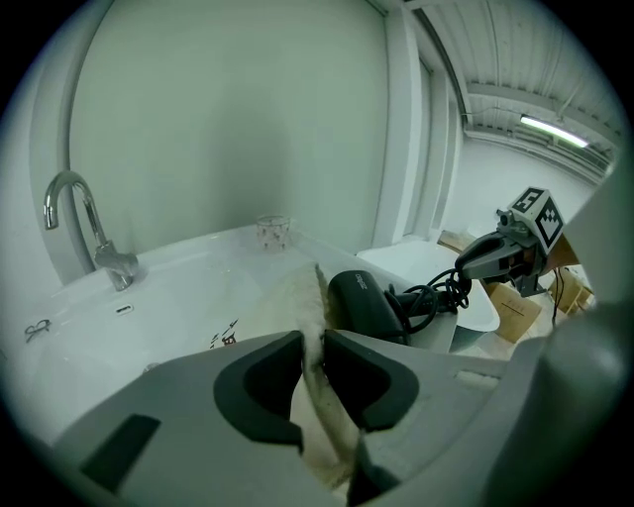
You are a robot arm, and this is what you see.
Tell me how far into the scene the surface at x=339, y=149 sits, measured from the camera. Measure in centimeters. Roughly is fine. 65
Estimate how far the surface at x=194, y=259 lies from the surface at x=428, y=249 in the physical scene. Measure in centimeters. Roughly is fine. 160
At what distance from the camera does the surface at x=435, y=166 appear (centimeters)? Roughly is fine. 134
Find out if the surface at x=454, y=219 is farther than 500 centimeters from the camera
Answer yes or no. no
